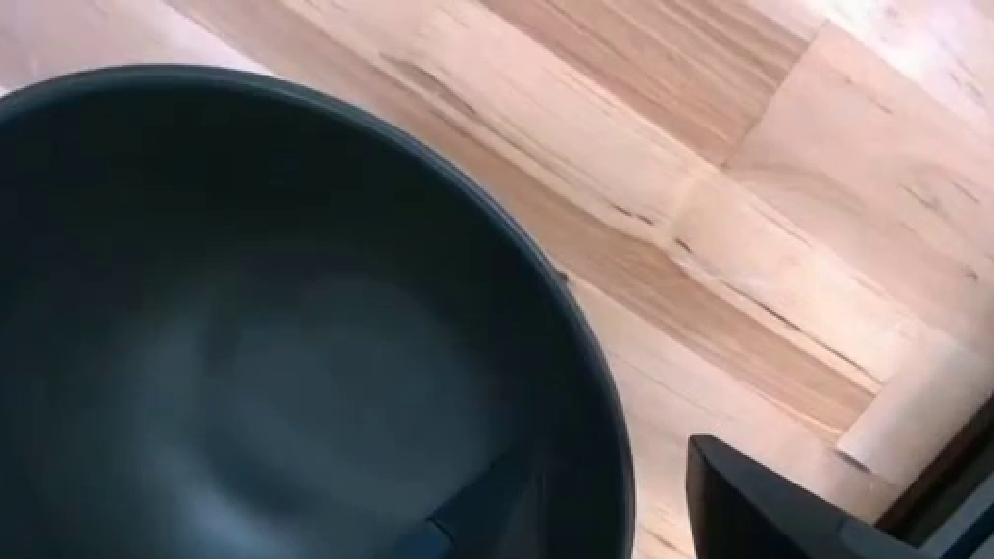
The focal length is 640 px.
**Which horizontal and vertical shift centers the end effector on the black bowl near [257, 326]?
1: 94 millimeters right, 2 millimeters up
2: 94 millimeters left, 2 millimeters up**
2

**Give the along-axis distance from the fingertip plane to the black bowl near [257, 326].
1: 69 millimeters
2: 32 millimeters
3: 14 millimeters**
1

